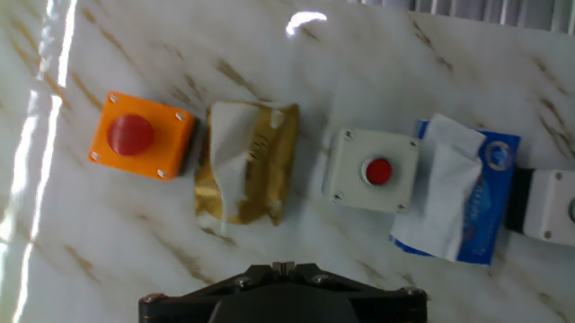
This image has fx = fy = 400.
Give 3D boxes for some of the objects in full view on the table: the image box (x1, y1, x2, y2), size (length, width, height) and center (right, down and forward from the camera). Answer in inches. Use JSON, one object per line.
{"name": "orange push button box", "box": [88, 92, 195, 180], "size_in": [3.3, 2.7, 3.5], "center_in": [-5.5, -0.9, 16.0]}
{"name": "gold tissue packet", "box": [195, 101, 299, 225], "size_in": [4.7, 3.6, 3.8], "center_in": [-1.6, 0.0, 15.9]}

